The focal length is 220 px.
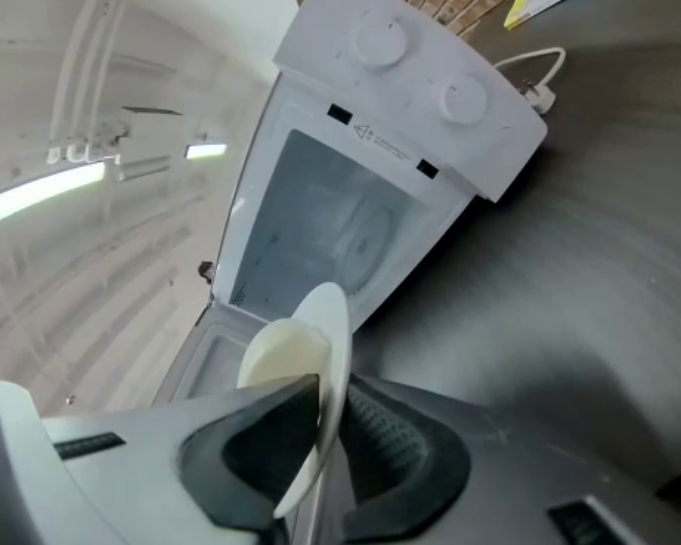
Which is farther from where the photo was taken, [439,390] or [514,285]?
[439,390]

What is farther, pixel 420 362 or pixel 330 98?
pixel 420 362

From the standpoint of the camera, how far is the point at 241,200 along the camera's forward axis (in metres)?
0.237

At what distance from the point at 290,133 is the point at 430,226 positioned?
18.6cm

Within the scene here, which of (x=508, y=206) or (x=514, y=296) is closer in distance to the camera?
(x=514, y=296)

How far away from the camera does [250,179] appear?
0.223 meters

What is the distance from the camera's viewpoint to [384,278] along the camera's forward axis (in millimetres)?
302

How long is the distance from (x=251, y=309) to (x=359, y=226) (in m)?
0.274

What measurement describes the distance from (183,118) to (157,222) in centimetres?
216.3

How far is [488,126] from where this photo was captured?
0.502ft

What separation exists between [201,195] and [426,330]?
5.464 meters

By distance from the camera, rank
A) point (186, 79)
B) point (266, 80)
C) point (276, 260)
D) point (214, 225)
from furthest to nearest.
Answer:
point (214, 225) → point (266, 80) → point (186, 79) → point (276, 260)

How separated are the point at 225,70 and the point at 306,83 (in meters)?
4.038

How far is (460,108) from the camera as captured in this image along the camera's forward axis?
0.139 m

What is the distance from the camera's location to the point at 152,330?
13.752ft

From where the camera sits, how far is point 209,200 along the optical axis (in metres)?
4.366

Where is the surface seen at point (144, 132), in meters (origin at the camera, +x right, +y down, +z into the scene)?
(-1.981, -1.416, 1.551)

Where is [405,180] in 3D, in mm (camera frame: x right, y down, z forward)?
(69, -96, 220)

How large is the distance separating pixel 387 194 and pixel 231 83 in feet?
13.923

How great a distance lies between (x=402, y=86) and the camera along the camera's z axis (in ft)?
0.468

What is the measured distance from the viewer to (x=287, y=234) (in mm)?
550

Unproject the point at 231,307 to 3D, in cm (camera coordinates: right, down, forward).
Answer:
(-18.0, 6.0, 34.2)

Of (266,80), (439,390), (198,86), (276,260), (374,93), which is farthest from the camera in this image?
(266,80)
